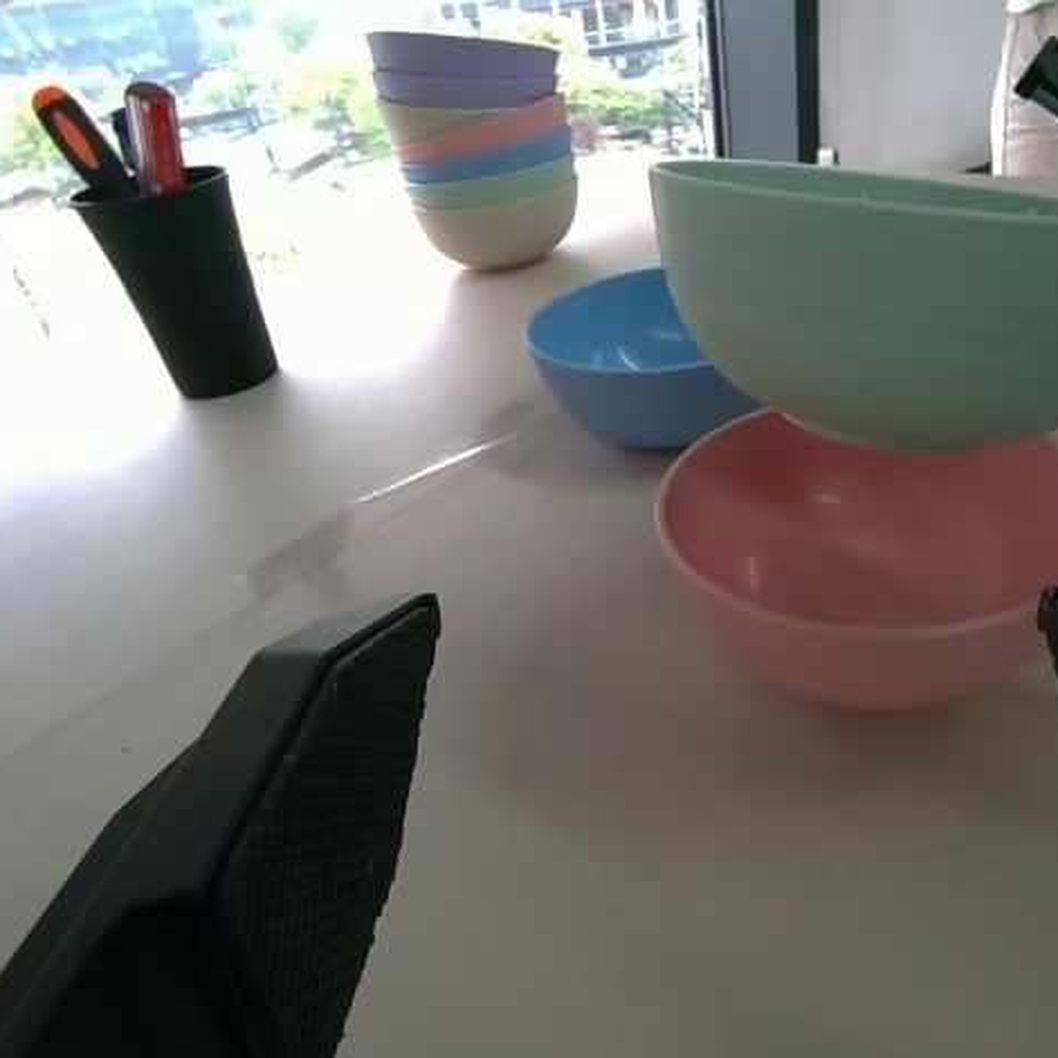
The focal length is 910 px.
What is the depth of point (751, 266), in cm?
21.0
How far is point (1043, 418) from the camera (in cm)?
22.1
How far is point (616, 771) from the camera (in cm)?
25.6
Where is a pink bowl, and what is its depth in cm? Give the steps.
Position in the image: (508, 129)
Opposite edges: (404, 163), (564, 109)
Size in the image = √((564 - 404)² + (163 - 109)²) = 169 px
Real size ≈ 11.4 cm
Distance from the camera = focal length · real size / size in the image = 910 · 11.4 / 169 = 61.4 cm
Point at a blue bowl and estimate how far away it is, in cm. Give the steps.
Position in the image: (549, 147)
Opposite edges: (407, 181), (570, 140)
Size in the image = √((570 - 407)² + (181 - 140)²) = 168 px
Real size ≈ 11.5 cm
Distance from the camera = focal length · real size / size in the image = 910 · 11.5 / 168 = 62.3 cm
